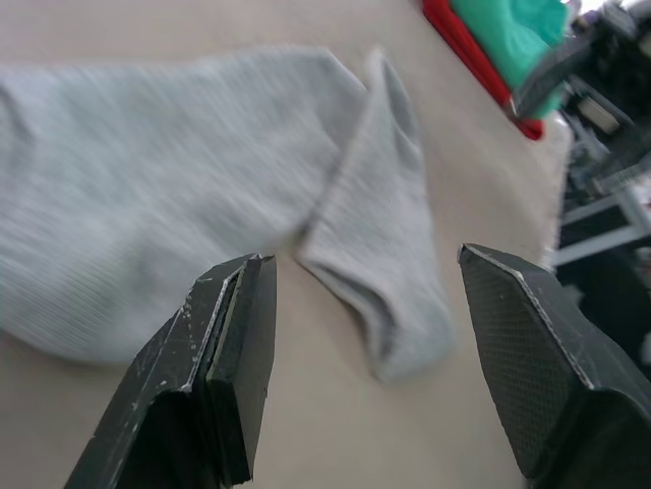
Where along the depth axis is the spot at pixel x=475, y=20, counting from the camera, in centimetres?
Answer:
Around 41.2 cm.
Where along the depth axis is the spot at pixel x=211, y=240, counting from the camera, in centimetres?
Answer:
Around 14.0 cm.
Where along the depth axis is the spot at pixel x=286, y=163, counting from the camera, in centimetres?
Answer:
Around 18.2 cm.
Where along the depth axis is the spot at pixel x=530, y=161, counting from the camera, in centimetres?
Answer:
Around 41.8 cm.
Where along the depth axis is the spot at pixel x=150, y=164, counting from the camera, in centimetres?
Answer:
Around 13.8 cm.
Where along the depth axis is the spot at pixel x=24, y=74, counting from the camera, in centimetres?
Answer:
Around 12.4 cm.
